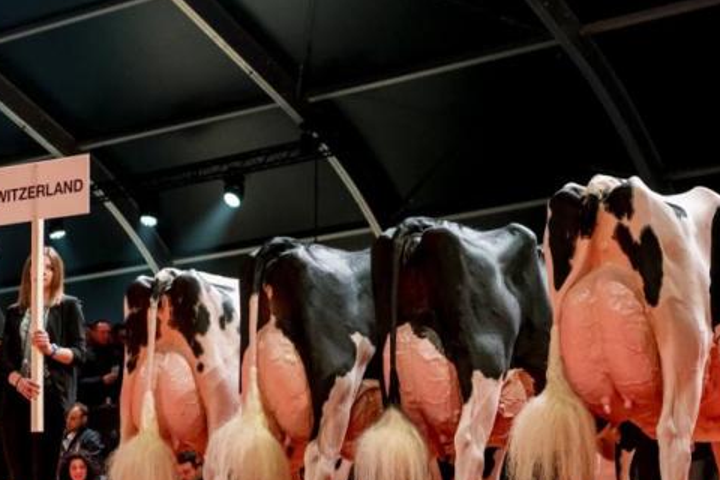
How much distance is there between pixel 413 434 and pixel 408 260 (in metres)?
0.97

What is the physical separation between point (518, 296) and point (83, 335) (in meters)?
2.89

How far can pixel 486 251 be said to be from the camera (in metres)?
7.34

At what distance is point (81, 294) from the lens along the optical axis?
19.6 m

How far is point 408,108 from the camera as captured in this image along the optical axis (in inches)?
585

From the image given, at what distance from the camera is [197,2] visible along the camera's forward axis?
553 inches

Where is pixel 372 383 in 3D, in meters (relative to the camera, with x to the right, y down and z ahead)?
(0.07, 0.83, 7.85)

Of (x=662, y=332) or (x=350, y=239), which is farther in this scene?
(x=350, y=239)

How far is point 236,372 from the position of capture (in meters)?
8.48

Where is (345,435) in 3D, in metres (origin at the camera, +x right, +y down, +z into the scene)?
(-0.08, 1.12, 7.82)

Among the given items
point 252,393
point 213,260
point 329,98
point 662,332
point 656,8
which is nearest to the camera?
point 662,332

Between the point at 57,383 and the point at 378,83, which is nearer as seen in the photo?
the point at 57,383

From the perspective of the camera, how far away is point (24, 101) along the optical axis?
16.4 m

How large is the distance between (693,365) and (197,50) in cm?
970

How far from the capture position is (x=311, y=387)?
7604 mm

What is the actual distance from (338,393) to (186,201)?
10357 mm

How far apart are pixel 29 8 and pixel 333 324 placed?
870cm

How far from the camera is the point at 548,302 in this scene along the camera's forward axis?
7567mm

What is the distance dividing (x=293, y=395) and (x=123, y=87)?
29.3 ft

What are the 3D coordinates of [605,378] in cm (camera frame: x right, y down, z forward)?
(117, 66, 644)

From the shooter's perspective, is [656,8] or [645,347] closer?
[645,347]

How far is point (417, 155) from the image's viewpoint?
15.4 m

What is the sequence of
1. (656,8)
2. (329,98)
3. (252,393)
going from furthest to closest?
(329,98)
(656,8)
(252,393)
